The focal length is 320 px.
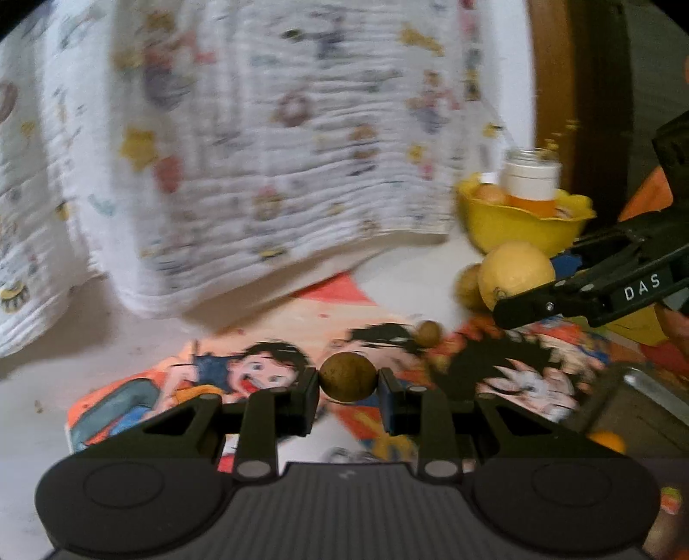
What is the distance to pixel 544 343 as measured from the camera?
292 millimetres

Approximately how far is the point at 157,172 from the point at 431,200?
0.33 meters

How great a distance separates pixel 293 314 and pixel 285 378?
8.6 centimetres

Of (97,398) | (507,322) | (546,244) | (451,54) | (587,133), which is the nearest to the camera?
(507,322)

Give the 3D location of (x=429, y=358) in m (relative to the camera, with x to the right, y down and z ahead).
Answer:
(0.077, 0.057, 0.293)

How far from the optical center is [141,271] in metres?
0.18

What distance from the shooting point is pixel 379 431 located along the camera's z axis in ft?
0.75

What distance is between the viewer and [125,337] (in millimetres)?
256

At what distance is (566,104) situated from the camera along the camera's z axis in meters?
0.37

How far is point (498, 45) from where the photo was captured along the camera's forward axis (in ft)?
1.28

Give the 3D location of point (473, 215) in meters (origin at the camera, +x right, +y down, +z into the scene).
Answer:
(0.178, -0.118, 0.419)

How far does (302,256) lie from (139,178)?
0.18m

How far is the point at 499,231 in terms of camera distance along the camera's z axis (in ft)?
1.28

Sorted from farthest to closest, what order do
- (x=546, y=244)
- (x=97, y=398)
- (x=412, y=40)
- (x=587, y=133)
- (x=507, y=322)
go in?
(x=587, y=133) > (x=546, y=244) > (x=412, y=40) > (x=97, y=398) > (x=507, y=322)

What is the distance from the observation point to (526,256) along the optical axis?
7.11 inches

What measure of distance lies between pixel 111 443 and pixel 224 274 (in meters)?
0.20

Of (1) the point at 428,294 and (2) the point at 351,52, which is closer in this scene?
(2) the point at 351,52

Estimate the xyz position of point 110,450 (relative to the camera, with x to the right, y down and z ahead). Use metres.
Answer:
(-0.055, 0.036, 0.053)

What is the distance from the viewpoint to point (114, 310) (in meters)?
0.24

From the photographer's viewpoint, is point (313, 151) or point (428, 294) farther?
point (428, 294)

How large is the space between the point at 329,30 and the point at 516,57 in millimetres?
401

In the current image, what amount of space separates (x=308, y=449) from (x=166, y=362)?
0.599ft

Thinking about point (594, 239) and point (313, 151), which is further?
point (313, 151)
